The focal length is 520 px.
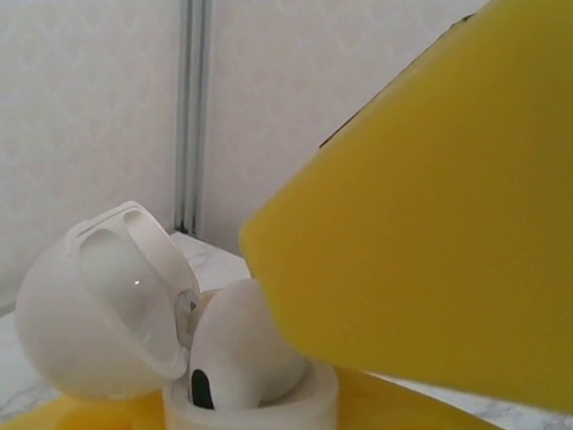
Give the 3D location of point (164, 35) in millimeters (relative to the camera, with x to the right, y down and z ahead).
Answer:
(-179, -262, 758)

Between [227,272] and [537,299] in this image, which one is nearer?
[537,299]

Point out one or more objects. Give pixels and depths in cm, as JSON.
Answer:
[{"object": "earbud", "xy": [246, 344], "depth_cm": 6.1}]

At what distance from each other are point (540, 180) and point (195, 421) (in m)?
0.039

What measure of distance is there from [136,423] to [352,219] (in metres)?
0.038

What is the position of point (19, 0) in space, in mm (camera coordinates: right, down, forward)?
(-286, -230, 544)

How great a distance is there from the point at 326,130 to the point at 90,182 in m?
0.341

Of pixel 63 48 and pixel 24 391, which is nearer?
pixel 24 391

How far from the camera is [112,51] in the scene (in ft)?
2.226

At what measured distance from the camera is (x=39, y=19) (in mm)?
572

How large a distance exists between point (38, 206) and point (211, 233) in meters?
0.333

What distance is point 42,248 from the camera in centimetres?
67.4

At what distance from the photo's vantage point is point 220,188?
0.883 m

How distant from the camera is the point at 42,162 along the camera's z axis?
2.076ft

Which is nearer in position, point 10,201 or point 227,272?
point 10,201

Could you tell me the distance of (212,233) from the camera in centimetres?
92.1

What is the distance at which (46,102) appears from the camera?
0.613 m

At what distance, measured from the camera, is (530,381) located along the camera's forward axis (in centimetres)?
4.1
